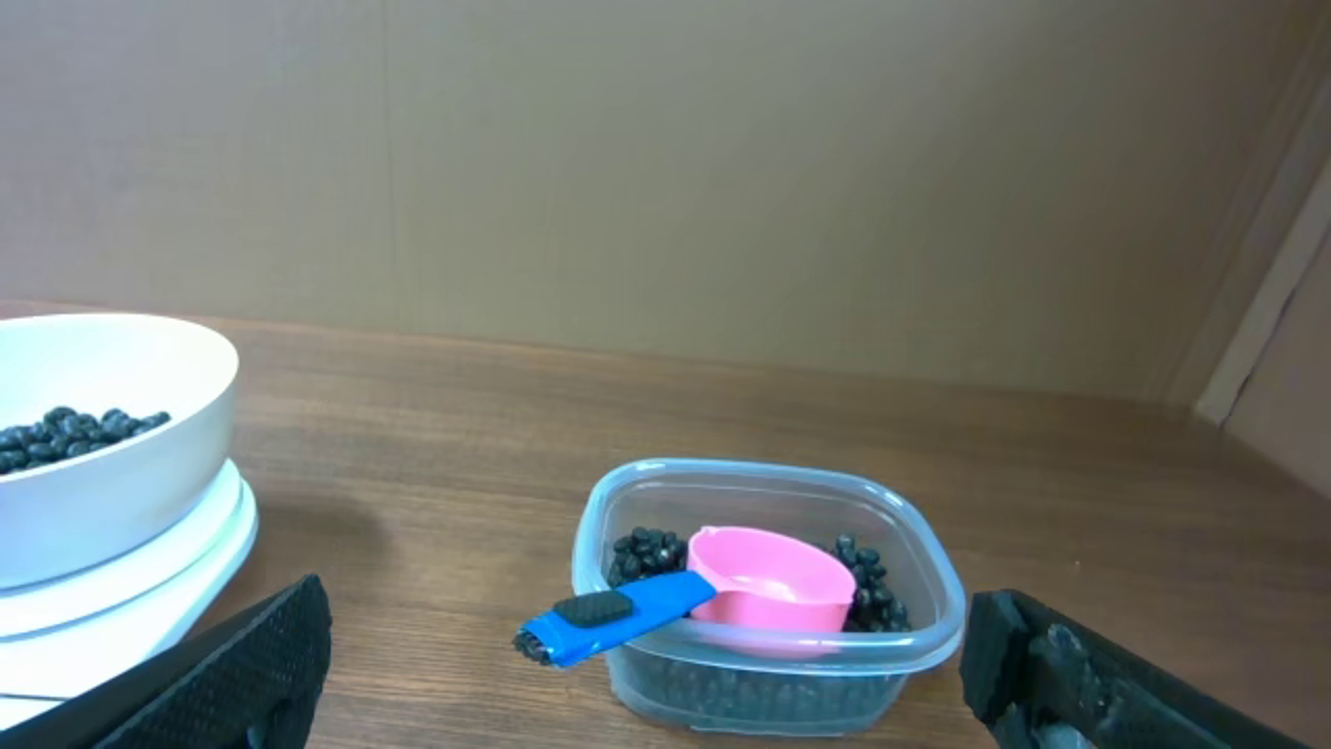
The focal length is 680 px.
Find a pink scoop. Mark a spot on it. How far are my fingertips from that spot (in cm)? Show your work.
Where the fingertips would meet: pixel (657, 621), depth ≈ 9.5 cm
Pink scoop: pixel (774, 577), depth ≈ 32.3 cm
Ahead = object depth - fingertip depth = 32.3 - 9.5 = 22.8 cm
Right of the fingertips ≈ 5.6 cm
Down from the fingertips ≈ 6.3 cm
Distance = √(ahead² + right² + down²) = √(22.8² + 5.6² + 6.3²) = 24.3 cm
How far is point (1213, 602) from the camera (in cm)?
39.8
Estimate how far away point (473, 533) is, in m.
0.388
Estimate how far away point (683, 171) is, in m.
0.570
